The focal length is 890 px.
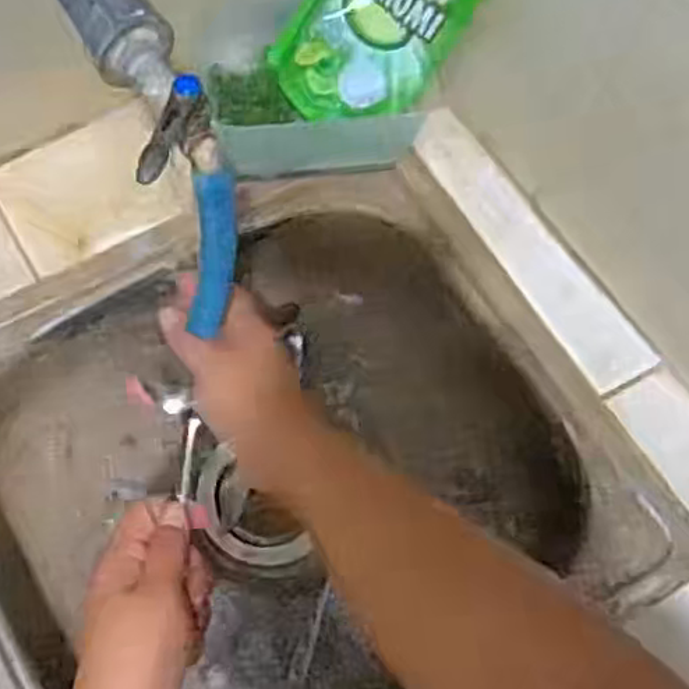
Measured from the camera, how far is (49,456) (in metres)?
0.679

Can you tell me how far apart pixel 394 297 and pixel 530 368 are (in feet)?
0.402

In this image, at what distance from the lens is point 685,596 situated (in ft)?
2.011

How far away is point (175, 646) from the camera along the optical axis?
43.3 cm

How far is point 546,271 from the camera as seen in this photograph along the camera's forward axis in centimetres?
66.3

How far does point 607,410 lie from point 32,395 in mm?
423

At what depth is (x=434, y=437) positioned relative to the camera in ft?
2.326

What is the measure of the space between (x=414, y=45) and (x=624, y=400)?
0.281 metres

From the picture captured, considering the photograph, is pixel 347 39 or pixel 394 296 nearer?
pixel 347 39

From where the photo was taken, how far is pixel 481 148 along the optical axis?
678 millimetres

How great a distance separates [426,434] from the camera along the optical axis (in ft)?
2.337

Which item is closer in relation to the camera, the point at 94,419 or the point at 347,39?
the point at 347,39

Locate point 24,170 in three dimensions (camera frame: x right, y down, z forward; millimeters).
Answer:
(-239, -130, 643)

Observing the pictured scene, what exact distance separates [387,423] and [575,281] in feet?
0.591

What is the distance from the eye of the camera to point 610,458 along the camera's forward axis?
0.612 meters

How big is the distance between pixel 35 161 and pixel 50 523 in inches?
11.09

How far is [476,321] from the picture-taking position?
0.658 metres

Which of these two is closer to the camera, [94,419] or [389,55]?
[389,55]

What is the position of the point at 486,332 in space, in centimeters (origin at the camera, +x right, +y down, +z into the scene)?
(9.9, -0.8, 65.3)

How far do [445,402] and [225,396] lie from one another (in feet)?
0.821

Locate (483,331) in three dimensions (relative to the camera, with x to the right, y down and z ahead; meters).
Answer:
(0.098, -0.009, 0.657)
